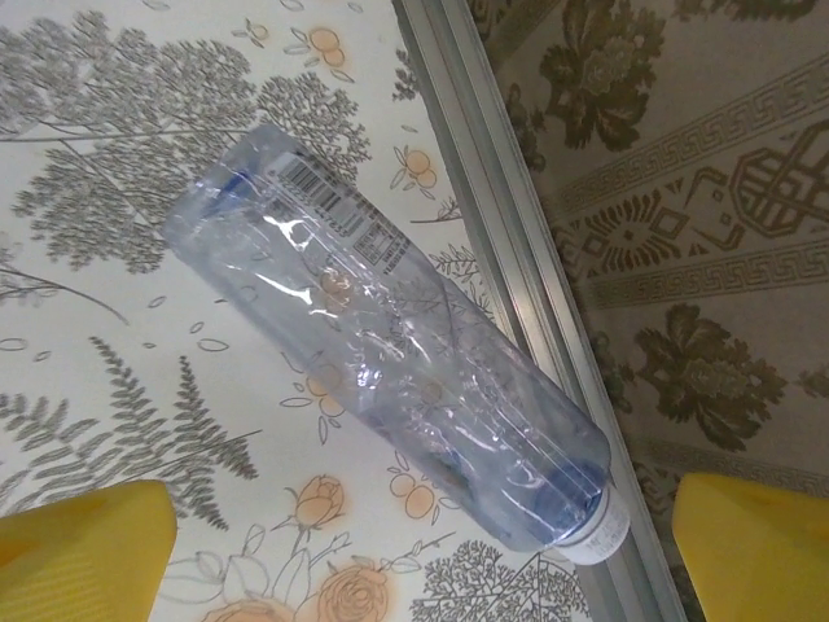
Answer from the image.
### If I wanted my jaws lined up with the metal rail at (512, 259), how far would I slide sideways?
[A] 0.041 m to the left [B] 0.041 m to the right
B

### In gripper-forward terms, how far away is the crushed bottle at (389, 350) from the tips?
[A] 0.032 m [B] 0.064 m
B

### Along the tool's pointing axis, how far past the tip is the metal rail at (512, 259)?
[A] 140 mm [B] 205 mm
A

